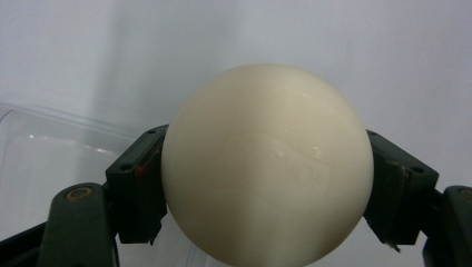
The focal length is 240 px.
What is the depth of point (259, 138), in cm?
6.5
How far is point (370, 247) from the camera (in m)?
0.14
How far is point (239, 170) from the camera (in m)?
0.07
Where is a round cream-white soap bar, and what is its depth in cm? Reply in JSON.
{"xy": [267, 165], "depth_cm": 6.5}
